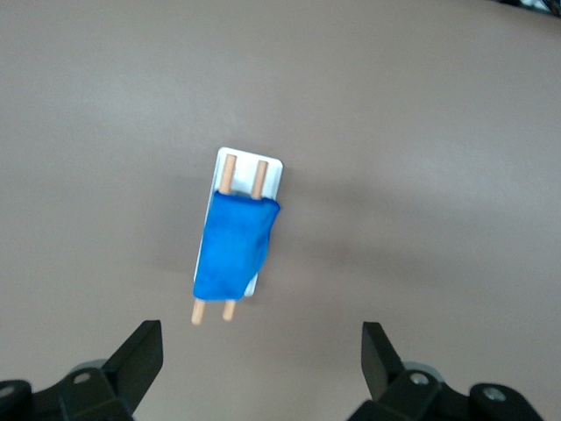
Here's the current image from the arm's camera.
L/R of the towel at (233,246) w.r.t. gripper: left
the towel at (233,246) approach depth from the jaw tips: 11.8 inches
